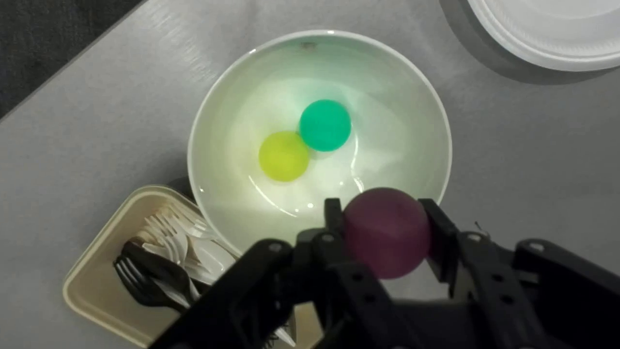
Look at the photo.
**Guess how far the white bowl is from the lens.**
That's 27.9cm.

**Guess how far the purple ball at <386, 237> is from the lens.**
That's 14.0cm.

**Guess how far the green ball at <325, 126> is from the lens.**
That's 26.2cm.

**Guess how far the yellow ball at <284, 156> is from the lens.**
That's 27.1cm.

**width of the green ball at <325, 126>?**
I'd estimate 3.9cm.

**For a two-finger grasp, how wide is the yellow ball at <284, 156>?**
4.0cm or so.

